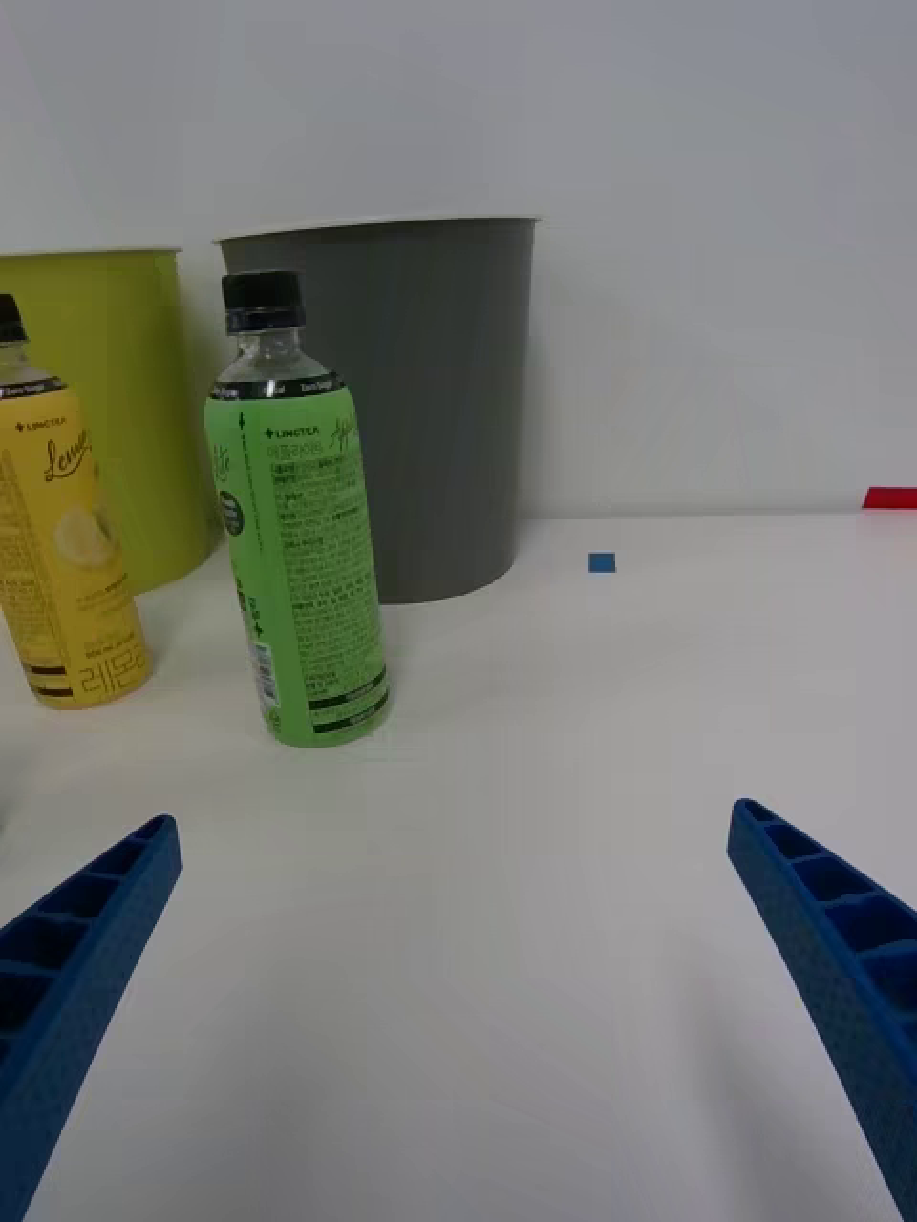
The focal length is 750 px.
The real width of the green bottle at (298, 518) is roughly 6.2 centimetres.
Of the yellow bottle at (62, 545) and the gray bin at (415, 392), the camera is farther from the gray bin.
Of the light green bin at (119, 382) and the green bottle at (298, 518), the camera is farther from the light green bin.
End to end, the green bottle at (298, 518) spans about 20.6 centimetres.
